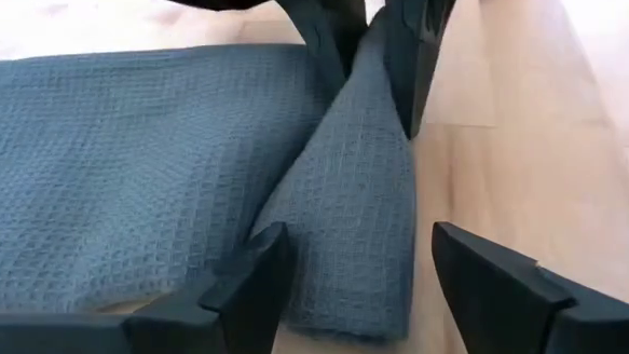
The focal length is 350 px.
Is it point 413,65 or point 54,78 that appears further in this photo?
point 54,78

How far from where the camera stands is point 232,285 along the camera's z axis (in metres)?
0.067

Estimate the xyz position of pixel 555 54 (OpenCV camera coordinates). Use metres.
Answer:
(0.132, -0.067, 0.187)

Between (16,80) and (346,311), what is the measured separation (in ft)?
0.724

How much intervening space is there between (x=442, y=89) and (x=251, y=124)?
0.099 m

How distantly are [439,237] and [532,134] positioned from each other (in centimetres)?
9.4

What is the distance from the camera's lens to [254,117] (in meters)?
0.157

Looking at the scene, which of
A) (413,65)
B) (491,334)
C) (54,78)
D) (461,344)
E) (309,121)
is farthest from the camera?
(54,78)

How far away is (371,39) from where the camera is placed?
0.484 feet

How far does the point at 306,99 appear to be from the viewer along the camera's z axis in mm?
163

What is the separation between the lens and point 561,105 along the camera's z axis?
16.5cm

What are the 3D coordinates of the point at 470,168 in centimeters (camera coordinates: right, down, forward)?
(6.7, -0.3, 14.7)

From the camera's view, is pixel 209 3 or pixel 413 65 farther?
pixel 209 3

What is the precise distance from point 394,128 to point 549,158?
0.242ft

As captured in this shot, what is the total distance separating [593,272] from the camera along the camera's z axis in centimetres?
11.5

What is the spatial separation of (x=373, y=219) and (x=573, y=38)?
0.176 m

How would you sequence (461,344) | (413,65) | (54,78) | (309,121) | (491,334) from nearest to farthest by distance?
(491,334) → (461,344) → (413,65) → (309,121) → (54,78)

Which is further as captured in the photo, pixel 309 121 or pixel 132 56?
pixel 132 56

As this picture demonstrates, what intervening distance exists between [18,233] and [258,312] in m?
0.126

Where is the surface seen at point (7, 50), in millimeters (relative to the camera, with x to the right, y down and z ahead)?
(-195, -81, 228)

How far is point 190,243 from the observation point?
0.126m

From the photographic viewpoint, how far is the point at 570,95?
0.169 m

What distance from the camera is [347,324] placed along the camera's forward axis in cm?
10.4
